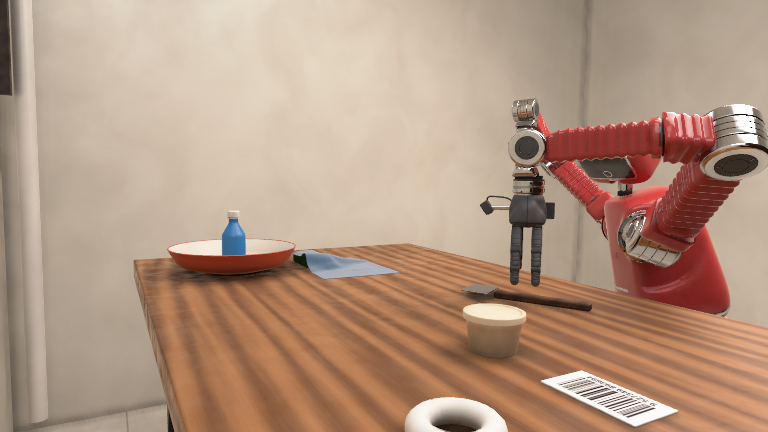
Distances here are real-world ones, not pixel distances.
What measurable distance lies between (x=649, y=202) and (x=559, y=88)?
2274 millimetres

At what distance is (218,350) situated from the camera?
676 mm

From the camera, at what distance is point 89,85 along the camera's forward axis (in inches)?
80.46

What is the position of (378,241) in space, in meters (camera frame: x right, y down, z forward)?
(-0.030, 0.139, 2.740)

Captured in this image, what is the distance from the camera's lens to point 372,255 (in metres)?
1.51

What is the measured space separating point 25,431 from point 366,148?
1.92 m

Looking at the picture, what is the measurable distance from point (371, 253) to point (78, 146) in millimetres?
1355

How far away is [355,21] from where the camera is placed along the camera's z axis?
258.0 cm

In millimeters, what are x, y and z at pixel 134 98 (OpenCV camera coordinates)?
(-1051, -495, 2125)

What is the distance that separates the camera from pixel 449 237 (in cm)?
296.7

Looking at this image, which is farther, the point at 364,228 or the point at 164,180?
the point at 364,228

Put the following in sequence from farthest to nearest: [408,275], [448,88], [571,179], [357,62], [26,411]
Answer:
[448,88] > [357,62] > [26,411] > [571,179] > [408,275]

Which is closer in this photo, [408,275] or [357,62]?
[408,275]

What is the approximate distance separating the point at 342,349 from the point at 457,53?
2.52 metres

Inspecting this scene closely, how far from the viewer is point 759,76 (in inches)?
98.37

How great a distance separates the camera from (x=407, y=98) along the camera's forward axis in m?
2.76

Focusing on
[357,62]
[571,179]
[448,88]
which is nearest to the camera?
[571,179]

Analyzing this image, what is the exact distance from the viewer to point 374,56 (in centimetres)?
264.6

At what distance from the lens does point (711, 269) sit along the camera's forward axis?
3.941ft

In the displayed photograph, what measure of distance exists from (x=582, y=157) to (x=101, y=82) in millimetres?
1956

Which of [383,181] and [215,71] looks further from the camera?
[383,181]

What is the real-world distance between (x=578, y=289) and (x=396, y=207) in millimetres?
1746

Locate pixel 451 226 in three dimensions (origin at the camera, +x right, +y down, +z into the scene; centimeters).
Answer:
(39.7, 6.2, 296.8)
